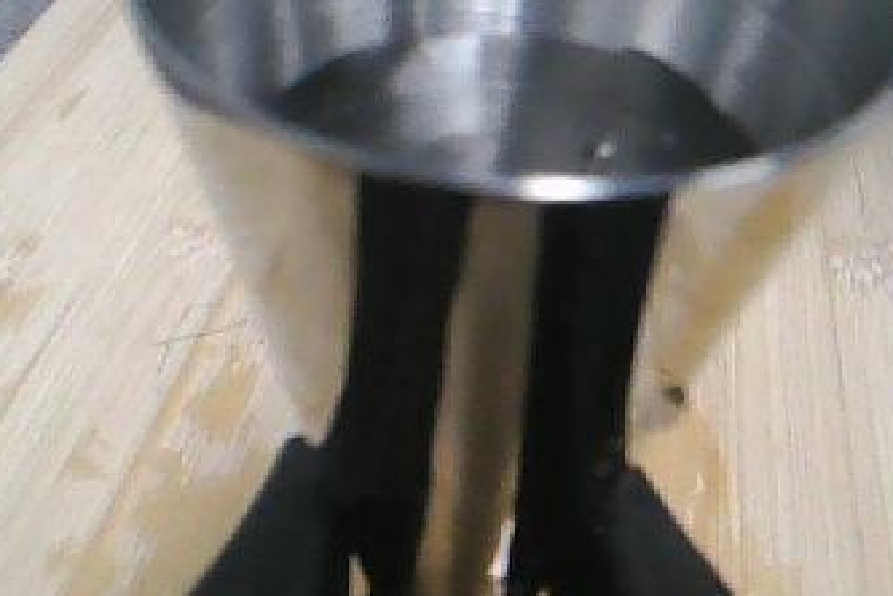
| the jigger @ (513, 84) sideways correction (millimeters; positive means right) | 5 |
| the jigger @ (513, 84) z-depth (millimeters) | 103 |
